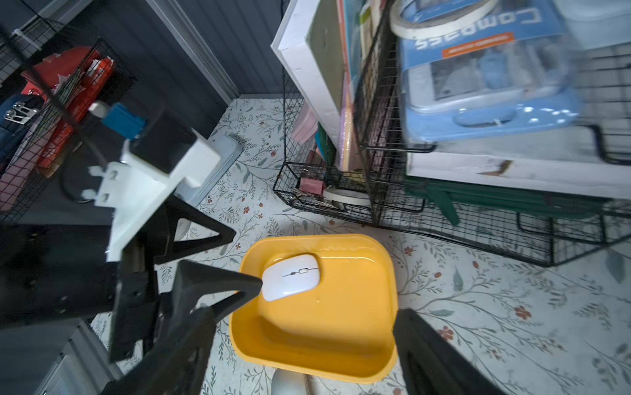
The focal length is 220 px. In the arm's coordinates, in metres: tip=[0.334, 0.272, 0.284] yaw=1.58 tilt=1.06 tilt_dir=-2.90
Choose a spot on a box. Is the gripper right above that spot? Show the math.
Box: at (324, 324)
Going straight down, the gripper lands at: (380, 334)
Gap right in the image ≈ -0.083 m
Gap up in the image ≈ 0.012 m
Image right, in the arm's axes = (cos(yaw), sin(yaw)) = (cos(1.58), sin(1.58)) = (-0.009, 1.000)
Image up, in the arm's axes = (-sin(yaw), cos(yaw)) = (-1.000, -0.009)
Move = gap right × image right + gap up × image up = -0.083 × (-0.009, 1.000) + 0.012 × (-1.000, -0.009) = (-0.011, -0.083) m
New position = tip + move = (0.334, 0.272) + (-0.011, -0.083) = (0.323, 0.189) m
Length of the move = √((-0.011)² + (-0.083)²) = 0.084 m
Lined up (within 0.02 m)? 0.084 ≥ 0.02, so no
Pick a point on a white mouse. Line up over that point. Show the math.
White mouse: at (292, 275)
Going straight down, the gripper lands at: (380, 334)
Gap right in the image ≈ -0.129 m
Gap up in the image ≈ 0.079 m
Image right, in the arm's axes = (cos(yaw), sin(yaw)) = (cos(1.58), sin(1.58)) = (-0.009, 1.000)
Image up, in the arm's axes = (-sin(yaw), cos(yaw)) = (-1.000, -0.009)
Move = gap right × image right + gap up × image up = -0.129 × (-0.009, 1.000) + 0.079 × (-1.000, -0.009) = (-0.078, -0.130) m
New position = tip + move = (0.334, 0.272) + (-0.078, -0.130) = (0.256, 0.142) m
Length of the move = √((-0.078)² + (-0.130)²) = 0.152 m
Lined up to begin with (within 0.02 m)? 0.152 ≥ 0.02, so no
